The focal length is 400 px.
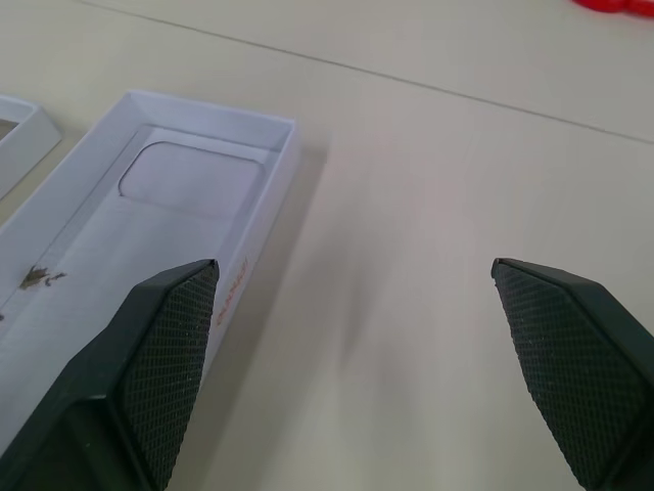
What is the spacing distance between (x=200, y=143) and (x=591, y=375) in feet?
0.752

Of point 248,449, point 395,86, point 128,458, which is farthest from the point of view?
point 395,86

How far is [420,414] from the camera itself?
0.154 meters

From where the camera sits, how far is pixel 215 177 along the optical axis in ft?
0.745

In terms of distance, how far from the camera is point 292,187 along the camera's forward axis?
22.1cm

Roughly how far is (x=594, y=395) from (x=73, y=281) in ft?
0.670

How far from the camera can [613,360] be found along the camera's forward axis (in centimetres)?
6.1

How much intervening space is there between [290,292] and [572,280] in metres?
0.126

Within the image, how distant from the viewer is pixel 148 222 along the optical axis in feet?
0.688

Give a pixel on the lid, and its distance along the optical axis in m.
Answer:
(153,206), 0.216 m

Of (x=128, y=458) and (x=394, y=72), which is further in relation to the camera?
(x=394, y=72)

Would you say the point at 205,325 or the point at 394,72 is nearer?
the point at 205,325

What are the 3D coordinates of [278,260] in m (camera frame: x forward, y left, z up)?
(0.195, 0.021, -0.007)

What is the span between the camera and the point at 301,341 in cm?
17.2

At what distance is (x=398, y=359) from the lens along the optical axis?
167mm

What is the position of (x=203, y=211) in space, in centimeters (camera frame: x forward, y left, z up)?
(21.3, 6.2, 1.8)

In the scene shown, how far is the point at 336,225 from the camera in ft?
0.677

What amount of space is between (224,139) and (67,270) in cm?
11.1
